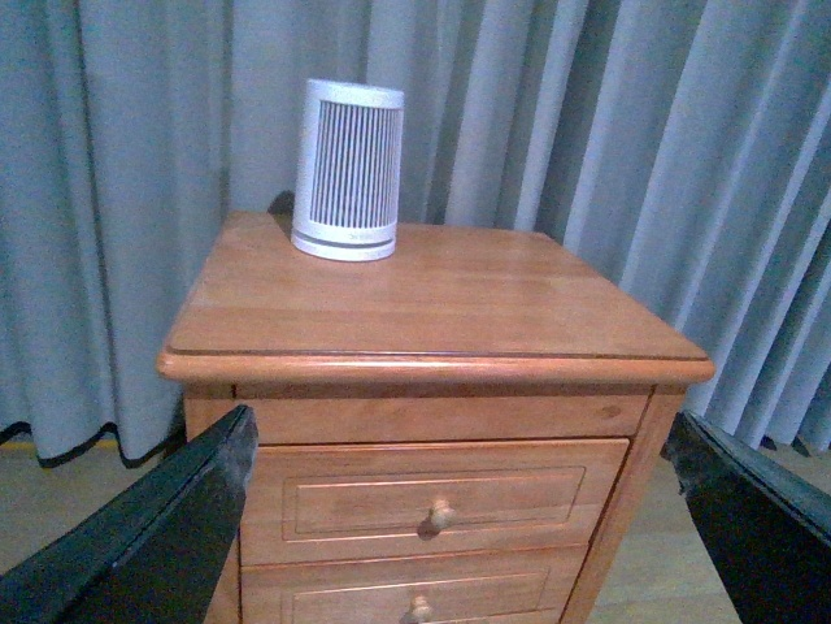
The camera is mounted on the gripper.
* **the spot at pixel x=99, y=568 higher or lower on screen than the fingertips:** lower
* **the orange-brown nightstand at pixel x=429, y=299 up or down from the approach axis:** down
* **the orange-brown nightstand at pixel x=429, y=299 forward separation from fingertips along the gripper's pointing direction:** 37 centimeters
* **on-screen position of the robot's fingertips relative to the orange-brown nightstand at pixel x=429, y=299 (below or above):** below
